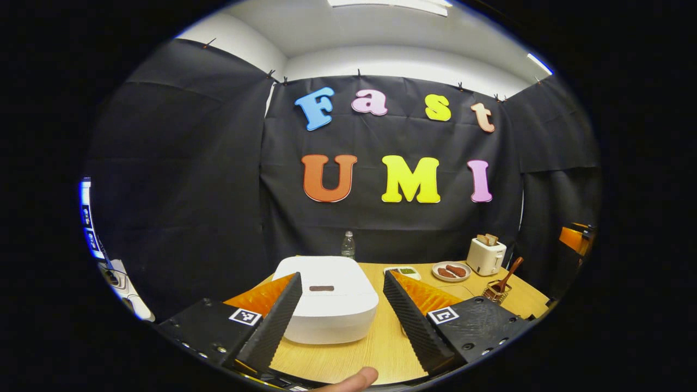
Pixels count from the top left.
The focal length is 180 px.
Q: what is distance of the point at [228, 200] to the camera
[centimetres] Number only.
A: 75.8
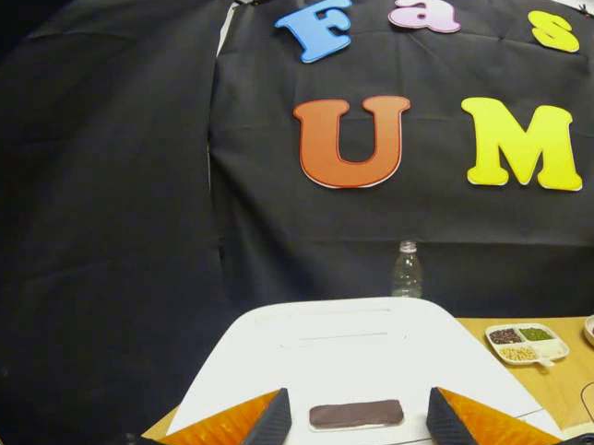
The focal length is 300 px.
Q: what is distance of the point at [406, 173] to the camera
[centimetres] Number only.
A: 68.0
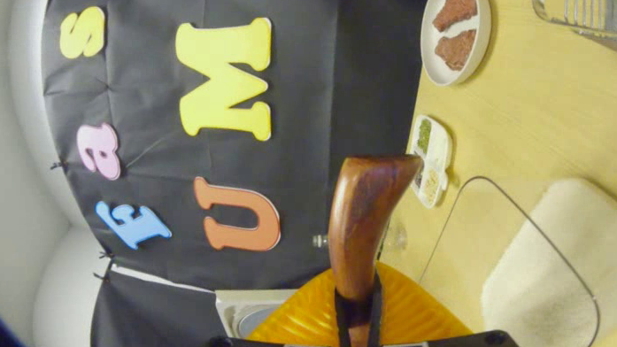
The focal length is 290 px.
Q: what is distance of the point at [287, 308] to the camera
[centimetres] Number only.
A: 10.2
